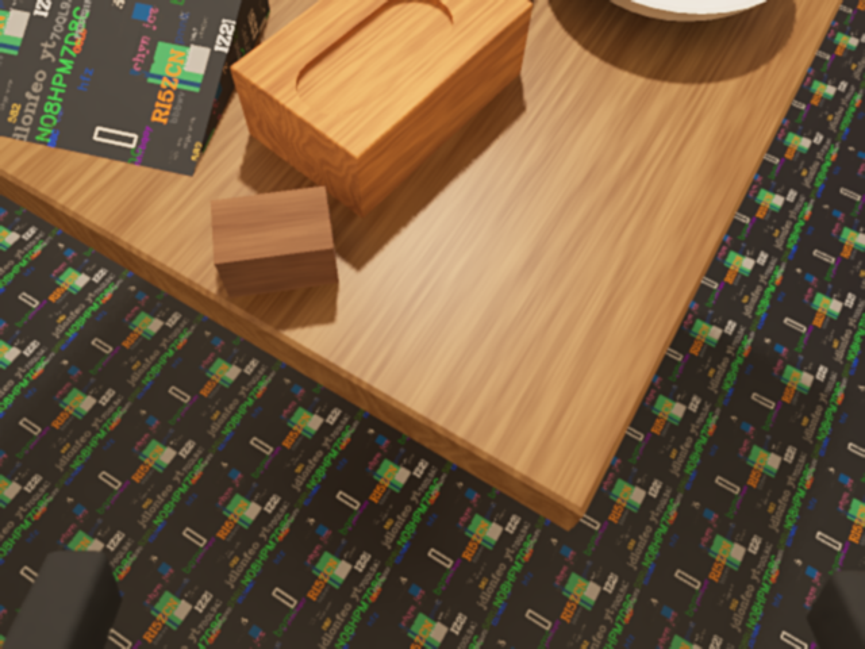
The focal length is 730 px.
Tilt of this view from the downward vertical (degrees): 26
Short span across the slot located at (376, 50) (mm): 32
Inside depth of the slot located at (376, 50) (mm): 3
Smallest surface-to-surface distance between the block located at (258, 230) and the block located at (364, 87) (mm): 11
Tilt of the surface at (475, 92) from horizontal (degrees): 90
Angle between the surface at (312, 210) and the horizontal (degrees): 0
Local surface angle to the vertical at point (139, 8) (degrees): 71
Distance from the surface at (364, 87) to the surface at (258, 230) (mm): 72
